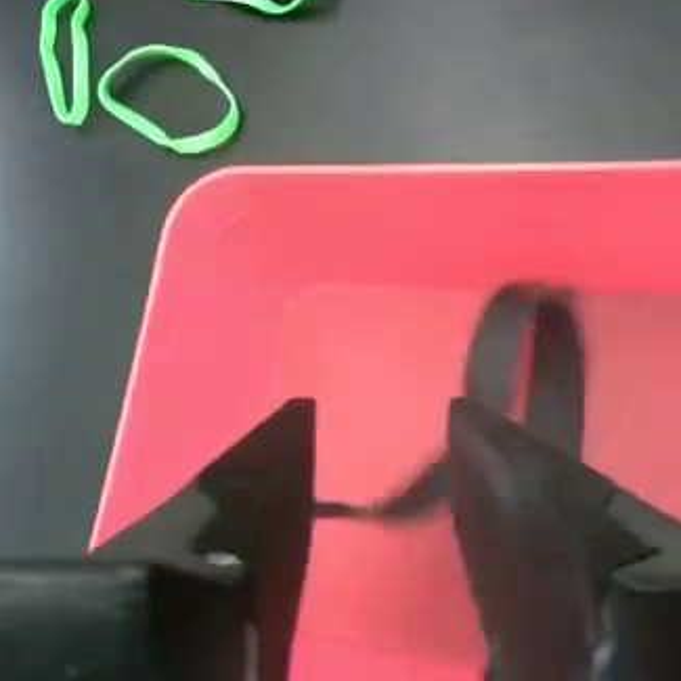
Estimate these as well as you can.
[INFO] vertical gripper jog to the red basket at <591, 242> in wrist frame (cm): 1.1 up
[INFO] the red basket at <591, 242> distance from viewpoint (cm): 18.1
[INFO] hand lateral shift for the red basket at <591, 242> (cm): 6.2 to the right
